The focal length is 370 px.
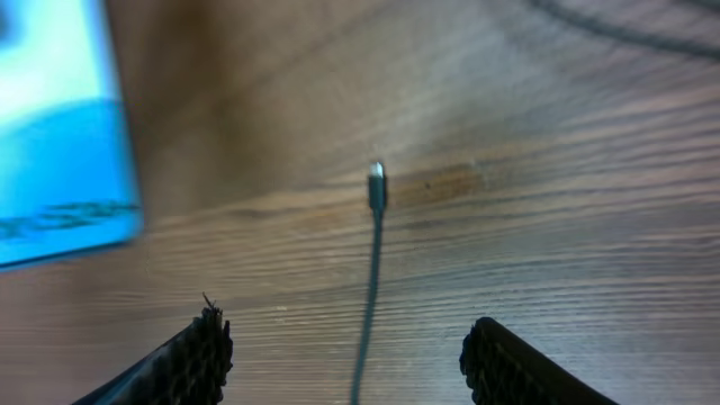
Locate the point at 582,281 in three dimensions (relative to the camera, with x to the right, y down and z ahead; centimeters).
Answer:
(12.5, 4.5, 20.0)

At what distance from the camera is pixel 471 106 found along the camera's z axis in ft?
0.665

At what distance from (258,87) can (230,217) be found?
0.316 ft

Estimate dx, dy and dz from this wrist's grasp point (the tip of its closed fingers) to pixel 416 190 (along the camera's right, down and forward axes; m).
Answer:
(0.036, -0.041, 0.126)

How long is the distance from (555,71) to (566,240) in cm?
9.0

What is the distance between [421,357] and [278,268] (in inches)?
4.54

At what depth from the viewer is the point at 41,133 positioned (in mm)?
138

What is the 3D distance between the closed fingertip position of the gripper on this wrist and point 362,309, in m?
0.157

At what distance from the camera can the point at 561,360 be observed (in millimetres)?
211

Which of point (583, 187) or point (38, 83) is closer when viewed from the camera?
point (38, 83)

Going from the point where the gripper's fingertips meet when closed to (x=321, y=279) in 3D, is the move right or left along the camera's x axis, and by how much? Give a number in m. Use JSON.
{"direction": "left", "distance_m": 0.025}

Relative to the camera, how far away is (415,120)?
0.702 ft

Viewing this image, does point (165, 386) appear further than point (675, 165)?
No

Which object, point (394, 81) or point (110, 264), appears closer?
point (394, 81)

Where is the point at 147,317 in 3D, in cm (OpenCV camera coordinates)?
(-18.3, 10.2, 31.7)

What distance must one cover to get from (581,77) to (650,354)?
0.154 m

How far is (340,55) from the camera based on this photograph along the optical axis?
0.221 meters

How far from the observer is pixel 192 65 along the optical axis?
0.843ft

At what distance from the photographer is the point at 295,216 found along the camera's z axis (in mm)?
251

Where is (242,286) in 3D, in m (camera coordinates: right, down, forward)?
(-0.087, 0.065, 0.277)

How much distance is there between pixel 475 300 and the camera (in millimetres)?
221

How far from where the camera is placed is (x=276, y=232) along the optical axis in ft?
0.847

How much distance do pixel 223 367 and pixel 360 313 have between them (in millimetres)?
166

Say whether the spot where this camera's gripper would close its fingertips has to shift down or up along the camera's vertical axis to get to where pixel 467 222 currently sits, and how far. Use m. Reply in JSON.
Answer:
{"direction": "up", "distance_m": 0.022}

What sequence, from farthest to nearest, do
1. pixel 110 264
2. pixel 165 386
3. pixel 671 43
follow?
pixel 110 264
pixel 671 43
pixel 165 386

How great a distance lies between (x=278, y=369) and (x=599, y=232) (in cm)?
23.7

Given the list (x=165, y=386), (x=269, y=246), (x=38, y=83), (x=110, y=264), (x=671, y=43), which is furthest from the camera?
(x=110, y=264)
